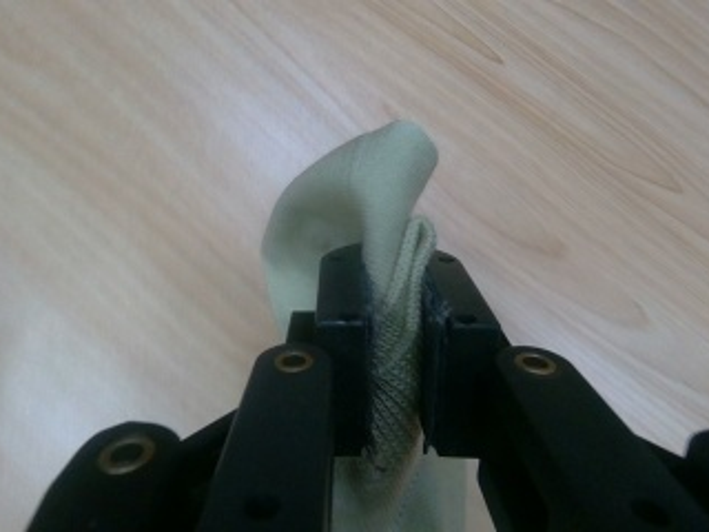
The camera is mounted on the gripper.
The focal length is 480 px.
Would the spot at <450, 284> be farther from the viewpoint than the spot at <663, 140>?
nope

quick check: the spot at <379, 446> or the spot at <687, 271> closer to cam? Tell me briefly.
The spot at <379, 446>.

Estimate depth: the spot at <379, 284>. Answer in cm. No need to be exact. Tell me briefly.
Somewhere near 9 cm.

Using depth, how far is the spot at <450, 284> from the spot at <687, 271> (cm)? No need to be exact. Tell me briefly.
Approximately 17 cm.

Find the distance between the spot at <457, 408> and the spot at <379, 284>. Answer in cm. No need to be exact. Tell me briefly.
3 cm

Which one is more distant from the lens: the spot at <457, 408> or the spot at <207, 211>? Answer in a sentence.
The spot at <207, 211> lies farther out.

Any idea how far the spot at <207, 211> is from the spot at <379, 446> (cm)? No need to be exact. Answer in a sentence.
It's about 13 cm.

